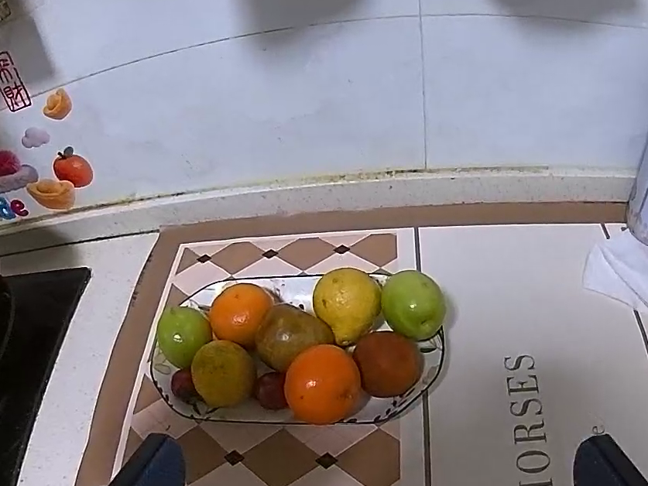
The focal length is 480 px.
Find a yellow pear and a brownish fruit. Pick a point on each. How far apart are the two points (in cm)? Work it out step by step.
Yellow pear: pixel (347, 305), depth ≈ 40.7 cm
Brownish fruit: pixel (294, 336), depth ≈ 38.3 cm
Gap across the image ≈ 4.8 cm
Depth gap = 40.7 - 38.3 = 2.4 cm
Straight-line distance = √(gap across the image² + depth gap²) = √(4.8² + 2.4²) = 5.4 cm
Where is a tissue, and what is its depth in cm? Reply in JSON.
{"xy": [629, 268], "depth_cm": 45.7}
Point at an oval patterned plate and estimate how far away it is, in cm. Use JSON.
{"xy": [428, 377], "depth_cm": 39.7}
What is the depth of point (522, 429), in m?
0.39
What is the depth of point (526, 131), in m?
0.49
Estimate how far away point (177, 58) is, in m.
0.41
